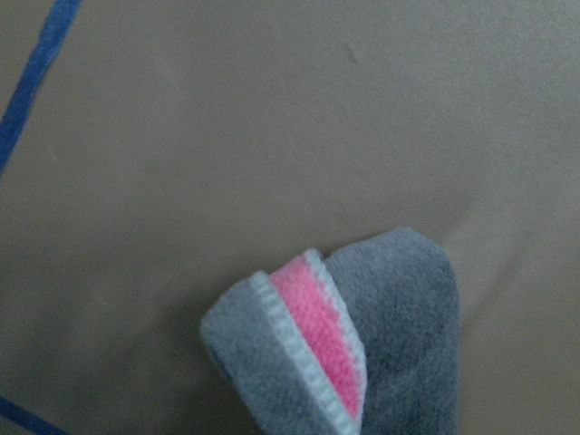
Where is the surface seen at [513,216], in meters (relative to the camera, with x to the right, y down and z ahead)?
(0.094, 0.000, 0.177)

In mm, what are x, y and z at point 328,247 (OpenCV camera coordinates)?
(16, 14, 184)

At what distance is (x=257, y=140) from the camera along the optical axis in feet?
0.573

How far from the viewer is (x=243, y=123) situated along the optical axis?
0.174 meters

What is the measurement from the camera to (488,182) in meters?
0.175

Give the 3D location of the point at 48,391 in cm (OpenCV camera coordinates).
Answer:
(-12.1, 8.8, 20.8)

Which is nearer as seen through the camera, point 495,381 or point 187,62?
point 187,62

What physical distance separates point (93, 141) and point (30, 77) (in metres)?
0.036

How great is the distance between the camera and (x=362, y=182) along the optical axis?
0.580 feet

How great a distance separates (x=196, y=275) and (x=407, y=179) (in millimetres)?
102

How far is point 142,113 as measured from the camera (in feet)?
0.572

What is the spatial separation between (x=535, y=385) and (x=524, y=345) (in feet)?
0.072

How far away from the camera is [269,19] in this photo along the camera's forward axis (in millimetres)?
164

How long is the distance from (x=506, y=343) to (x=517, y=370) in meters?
0.016

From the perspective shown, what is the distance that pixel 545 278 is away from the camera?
7.20 inches

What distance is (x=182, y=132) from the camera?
6.91 inches

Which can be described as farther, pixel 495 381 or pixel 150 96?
pixel 495 381

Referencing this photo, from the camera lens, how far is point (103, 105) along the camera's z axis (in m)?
0.174

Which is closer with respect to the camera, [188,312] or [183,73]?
[183,73]

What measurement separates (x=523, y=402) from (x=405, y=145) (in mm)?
135
